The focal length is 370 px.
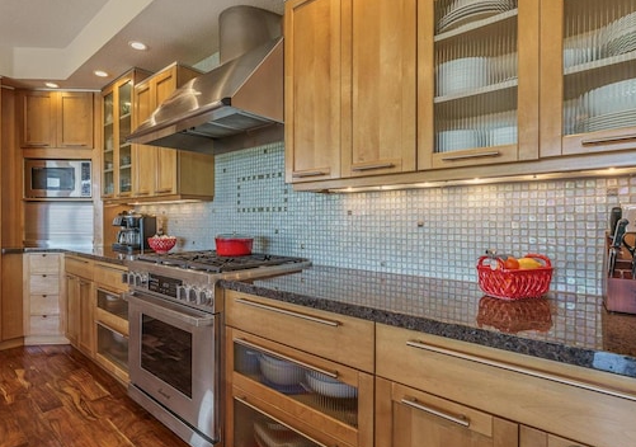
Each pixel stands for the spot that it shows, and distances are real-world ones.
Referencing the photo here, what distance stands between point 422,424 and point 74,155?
395 centimetres

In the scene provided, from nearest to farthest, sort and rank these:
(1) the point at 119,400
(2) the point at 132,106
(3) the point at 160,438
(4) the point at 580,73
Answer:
(4) the point at 580,73 < (3) the point at 160,438 < (1) the point at 119,400 < (2) the point at 132,106

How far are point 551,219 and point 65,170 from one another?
161 inches

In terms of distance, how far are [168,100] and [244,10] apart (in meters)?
0.70

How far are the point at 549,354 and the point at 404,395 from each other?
417 mm

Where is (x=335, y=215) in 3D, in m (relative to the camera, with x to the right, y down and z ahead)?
(0.10, -0.04, 2.10)

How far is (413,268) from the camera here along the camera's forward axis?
1798mm

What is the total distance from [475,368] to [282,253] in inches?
61.5

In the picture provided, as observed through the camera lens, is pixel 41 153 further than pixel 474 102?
Yes

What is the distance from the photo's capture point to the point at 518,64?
50.3 inches

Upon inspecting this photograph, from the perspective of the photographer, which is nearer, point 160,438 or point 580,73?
point 580,73

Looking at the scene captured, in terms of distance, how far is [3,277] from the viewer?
319cm

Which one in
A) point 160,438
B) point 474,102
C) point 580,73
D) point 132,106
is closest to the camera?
point 580,73

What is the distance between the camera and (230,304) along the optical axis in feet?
5.34

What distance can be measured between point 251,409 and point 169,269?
81cm

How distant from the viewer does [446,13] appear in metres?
1.46

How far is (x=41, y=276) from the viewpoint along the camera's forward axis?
129 inches

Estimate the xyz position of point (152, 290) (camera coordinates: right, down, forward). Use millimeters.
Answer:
(-928, 376, 2021)

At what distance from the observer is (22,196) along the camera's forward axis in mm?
3526

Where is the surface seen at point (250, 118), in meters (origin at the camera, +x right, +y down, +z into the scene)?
(-0.39, -0.59, 2.11)

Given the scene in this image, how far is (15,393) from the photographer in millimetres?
2340

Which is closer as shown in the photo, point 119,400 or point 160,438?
point 160,438

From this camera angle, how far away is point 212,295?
1.64 meters
